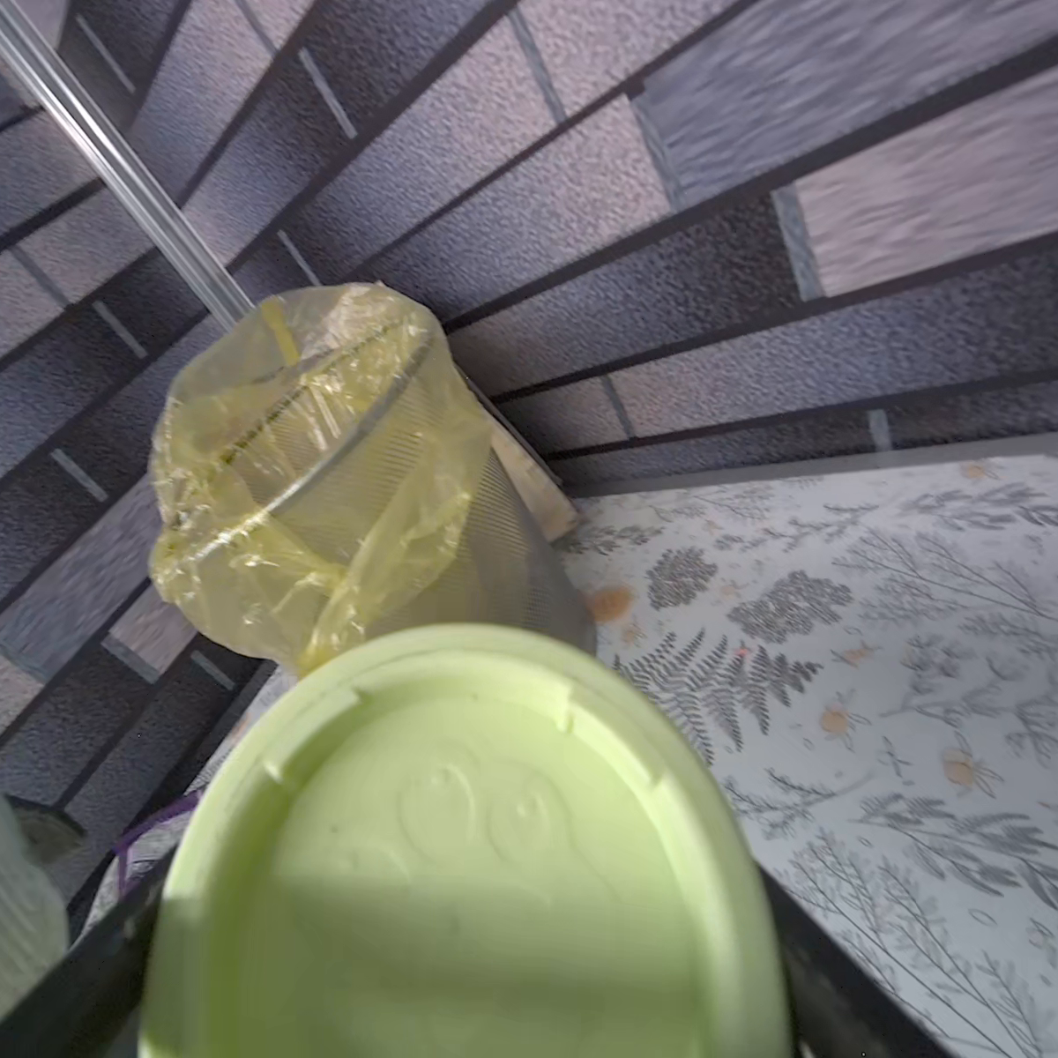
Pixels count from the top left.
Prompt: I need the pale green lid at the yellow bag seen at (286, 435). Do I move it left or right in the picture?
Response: left

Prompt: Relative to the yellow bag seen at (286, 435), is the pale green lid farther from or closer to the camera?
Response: closer

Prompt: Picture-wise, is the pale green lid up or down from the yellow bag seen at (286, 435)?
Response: down

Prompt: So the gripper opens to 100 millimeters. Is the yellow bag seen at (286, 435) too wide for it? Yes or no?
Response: yes

